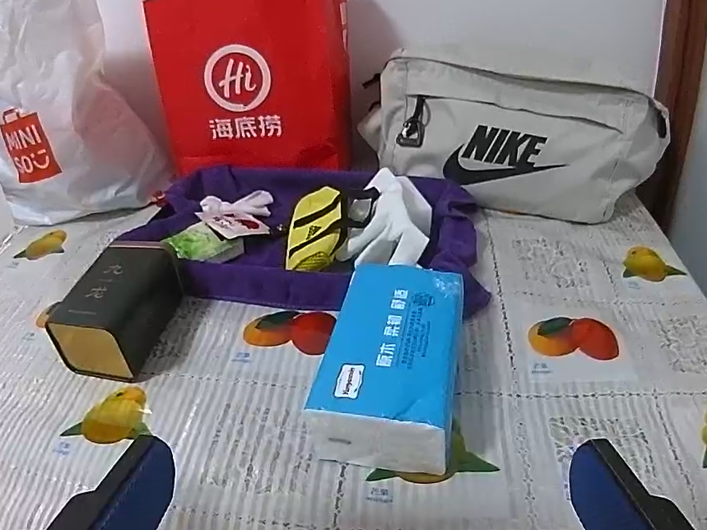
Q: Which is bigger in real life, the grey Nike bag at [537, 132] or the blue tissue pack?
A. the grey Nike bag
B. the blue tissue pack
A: A
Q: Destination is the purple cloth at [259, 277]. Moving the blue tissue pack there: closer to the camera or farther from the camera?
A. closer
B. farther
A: B
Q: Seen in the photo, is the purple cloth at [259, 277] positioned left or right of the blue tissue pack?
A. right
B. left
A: B
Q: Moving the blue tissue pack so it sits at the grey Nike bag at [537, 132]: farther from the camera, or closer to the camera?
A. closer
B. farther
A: B
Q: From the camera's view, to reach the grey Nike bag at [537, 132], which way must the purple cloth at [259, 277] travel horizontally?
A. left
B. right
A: B
